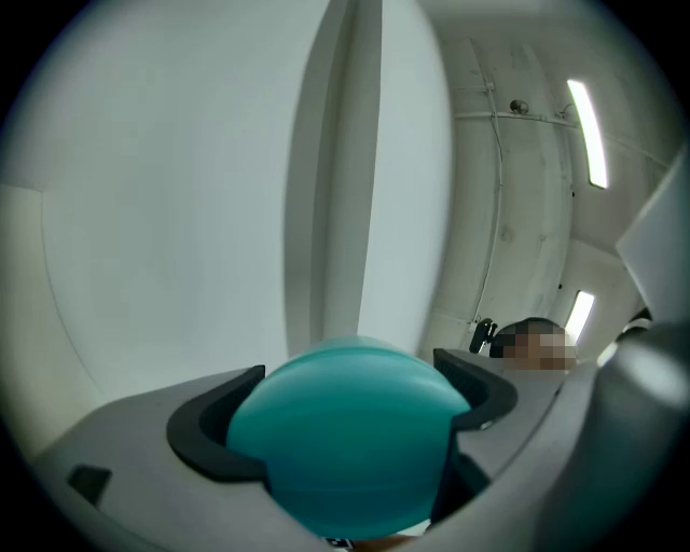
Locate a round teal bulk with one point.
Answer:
(352,431)

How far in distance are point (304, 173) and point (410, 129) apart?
45.7 centimetres

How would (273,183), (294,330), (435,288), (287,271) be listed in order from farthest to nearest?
(435,288) > (294,330) > (287,271) > (273,183)

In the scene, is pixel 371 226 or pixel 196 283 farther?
pixel 371 226

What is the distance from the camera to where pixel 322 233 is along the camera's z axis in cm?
52.3

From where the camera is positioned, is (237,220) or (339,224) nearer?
(237,220)

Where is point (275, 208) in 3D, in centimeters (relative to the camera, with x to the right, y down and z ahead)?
(-18.6, -17.2, 38.4)

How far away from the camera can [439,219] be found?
3.475 feet

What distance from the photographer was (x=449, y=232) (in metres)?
1.56

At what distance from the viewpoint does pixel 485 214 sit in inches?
53.02

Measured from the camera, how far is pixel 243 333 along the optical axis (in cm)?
38.2

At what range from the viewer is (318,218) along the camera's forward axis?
495 millimetres

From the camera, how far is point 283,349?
0.50 metres

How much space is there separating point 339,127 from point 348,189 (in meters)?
0.24

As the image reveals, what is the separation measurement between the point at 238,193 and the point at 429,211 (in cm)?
90.5

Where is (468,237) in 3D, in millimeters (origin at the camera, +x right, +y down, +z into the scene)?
(1318, -409, 1517)

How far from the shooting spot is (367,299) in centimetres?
49.5

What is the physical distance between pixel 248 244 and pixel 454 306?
210.3 cm
